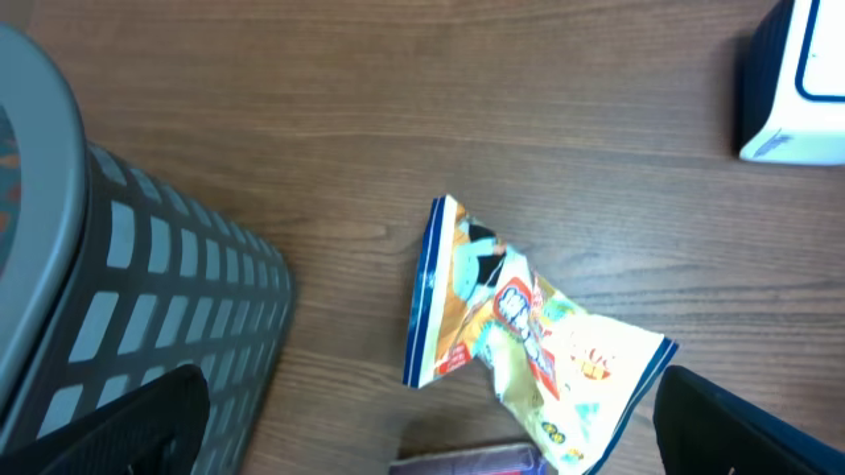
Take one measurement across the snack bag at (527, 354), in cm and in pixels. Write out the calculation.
Actual size ≈ 18.1 cm
Opposite edges: (416, 282), (626, 419)
Size in the image = √((626 − 416)² + (419 − 282)²) = 251 px
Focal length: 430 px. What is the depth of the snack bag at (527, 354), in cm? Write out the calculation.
Depth = focal length × actual size / size in the image = 430 × 18.1 / 251 = 31.0 cm
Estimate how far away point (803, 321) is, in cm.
33.3
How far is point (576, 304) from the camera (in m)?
0.360
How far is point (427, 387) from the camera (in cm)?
36.7
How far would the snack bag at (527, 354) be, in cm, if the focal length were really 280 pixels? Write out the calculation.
Depth = focal length × actual size / size in the image = 280 × 18.1 / 251 = 20.2 cm
